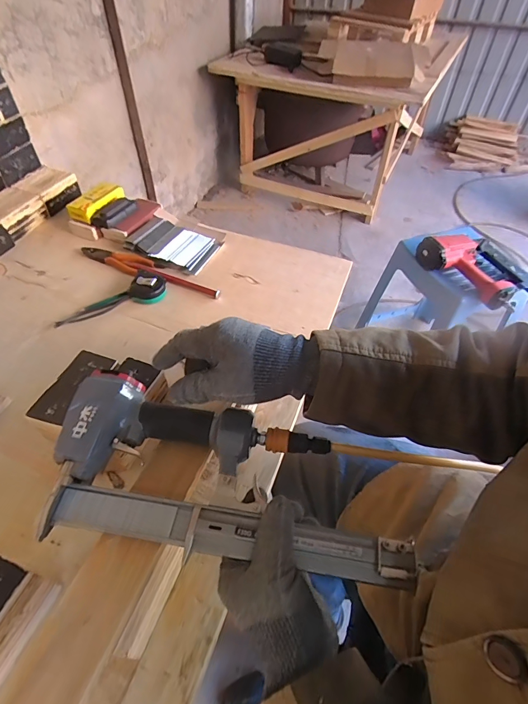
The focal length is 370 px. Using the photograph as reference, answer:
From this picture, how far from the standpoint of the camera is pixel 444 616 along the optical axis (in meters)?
0.238

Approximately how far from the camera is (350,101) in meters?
1.518

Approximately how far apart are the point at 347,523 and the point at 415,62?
5.454 feet

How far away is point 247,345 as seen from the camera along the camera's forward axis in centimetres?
33.2

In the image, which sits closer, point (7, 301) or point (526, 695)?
point (526, 695)

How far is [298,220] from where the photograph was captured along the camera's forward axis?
6.433 feet

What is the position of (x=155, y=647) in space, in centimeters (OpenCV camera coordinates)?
(-10.8, 29.4, 37.1)

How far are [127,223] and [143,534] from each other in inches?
27.71

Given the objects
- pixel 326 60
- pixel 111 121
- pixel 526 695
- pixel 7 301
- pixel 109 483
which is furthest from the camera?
pixel 326 60

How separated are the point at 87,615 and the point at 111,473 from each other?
0.731 ft

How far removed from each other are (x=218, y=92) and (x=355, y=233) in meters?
0.908

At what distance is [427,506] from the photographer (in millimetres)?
456

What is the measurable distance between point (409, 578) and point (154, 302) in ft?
1.951

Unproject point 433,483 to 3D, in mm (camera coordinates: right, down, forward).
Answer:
(218, 169, 482)

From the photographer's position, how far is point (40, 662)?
0.922ft

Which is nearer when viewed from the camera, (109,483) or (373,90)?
(109,483)

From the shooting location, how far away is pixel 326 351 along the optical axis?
32.8 cm

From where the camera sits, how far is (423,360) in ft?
1.095

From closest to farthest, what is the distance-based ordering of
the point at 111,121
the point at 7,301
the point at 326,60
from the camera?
the point at 7,301, the point at 111,121, the point at 326,60

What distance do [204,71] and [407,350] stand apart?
69.51 inches

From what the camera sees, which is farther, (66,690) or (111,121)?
(111,121)

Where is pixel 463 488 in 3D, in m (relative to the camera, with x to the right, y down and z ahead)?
(0.249, 0.169, 0.464)

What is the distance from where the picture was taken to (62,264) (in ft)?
2.607
